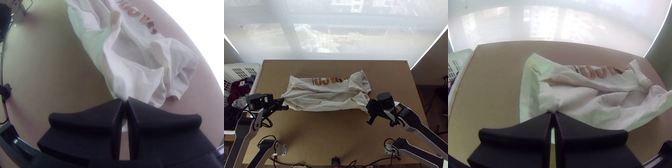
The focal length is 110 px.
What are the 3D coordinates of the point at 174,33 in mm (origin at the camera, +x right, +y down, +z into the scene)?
(252, -206, 349)

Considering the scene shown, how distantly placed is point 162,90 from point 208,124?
0.272m

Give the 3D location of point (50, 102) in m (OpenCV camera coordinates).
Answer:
(-0.149, 0.047, 0.226)

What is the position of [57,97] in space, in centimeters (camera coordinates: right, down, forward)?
(-13.1, 3.4, 23.2)

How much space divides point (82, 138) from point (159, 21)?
1.551 feet

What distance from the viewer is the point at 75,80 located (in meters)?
0.250

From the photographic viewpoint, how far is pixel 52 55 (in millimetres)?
260

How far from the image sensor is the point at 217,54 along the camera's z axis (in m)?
0.386

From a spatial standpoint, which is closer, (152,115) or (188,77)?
(152,115)

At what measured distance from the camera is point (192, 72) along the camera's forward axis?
26.4 centimetres

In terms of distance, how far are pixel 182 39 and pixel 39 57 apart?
522 mm

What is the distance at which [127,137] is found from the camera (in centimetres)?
22.2

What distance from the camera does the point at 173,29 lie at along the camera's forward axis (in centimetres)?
35.7

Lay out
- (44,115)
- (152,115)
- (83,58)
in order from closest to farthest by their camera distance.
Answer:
(152,115) < (44,115) < (83,58)

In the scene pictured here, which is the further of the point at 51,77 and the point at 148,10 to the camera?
the point at 148,10

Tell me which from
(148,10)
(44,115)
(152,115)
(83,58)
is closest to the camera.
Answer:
(152,115)

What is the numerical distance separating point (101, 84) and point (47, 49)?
19.3 centimetres

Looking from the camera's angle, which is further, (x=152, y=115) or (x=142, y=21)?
(x=142, y=21)

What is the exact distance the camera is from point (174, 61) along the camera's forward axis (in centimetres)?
23.5

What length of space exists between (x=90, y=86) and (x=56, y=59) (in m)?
0.123

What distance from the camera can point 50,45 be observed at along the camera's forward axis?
268 millimetres

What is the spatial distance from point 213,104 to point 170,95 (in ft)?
0.851

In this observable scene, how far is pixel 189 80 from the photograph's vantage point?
29.0 centimetres
